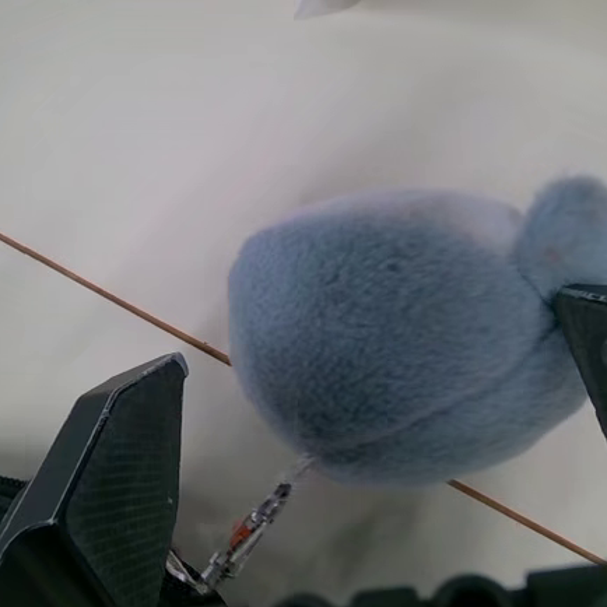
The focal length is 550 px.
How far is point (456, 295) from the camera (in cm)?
9.6
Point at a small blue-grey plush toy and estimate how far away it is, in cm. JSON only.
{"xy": [406, 334], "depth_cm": 9.6}
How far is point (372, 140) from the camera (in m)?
0.22
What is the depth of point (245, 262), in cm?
11.0
